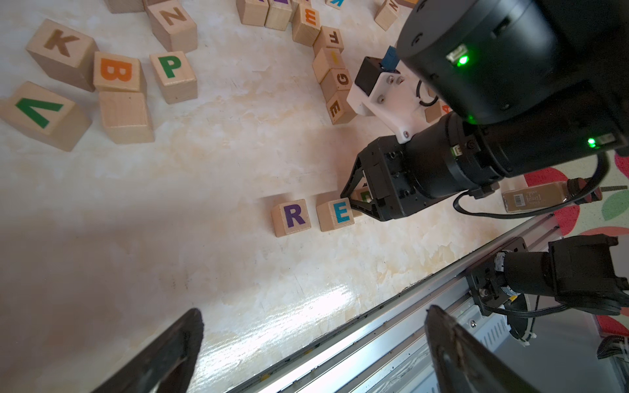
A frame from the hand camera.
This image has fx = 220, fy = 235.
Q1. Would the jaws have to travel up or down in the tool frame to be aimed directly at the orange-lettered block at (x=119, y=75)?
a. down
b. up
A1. b.

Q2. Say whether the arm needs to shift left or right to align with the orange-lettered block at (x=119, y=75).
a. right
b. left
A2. b.

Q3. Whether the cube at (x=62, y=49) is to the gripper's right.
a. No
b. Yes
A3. a.

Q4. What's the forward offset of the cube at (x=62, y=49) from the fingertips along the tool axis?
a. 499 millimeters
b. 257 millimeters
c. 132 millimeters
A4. c.

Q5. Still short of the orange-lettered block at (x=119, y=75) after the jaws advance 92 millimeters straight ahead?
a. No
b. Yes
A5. b.

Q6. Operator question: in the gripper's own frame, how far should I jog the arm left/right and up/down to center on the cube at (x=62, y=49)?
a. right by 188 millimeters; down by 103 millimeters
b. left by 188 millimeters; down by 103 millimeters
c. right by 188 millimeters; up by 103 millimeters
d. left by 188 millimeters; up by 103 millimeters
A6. d.

